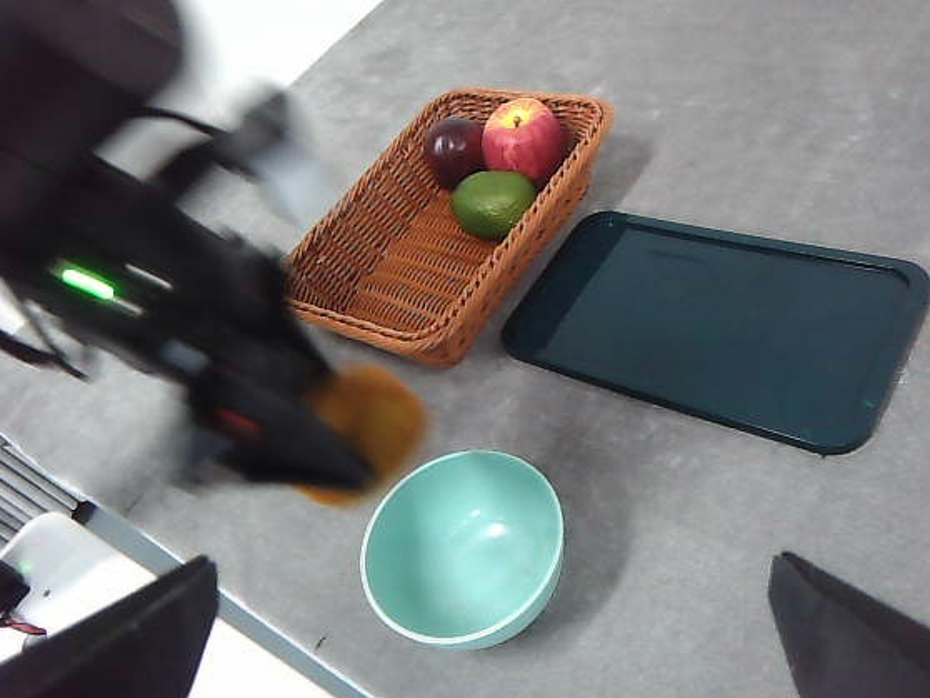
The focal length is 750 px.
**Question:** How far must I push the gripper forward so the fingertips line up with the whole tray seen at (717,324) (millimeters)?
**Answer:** About 406 millimeters

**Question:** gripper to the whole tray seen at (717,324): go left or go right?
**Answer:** Right

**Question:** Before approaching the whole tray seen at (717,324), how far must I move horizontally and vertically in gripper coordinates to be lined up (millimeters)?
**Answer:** Right: 157 millimeters, down: 71 millimeters

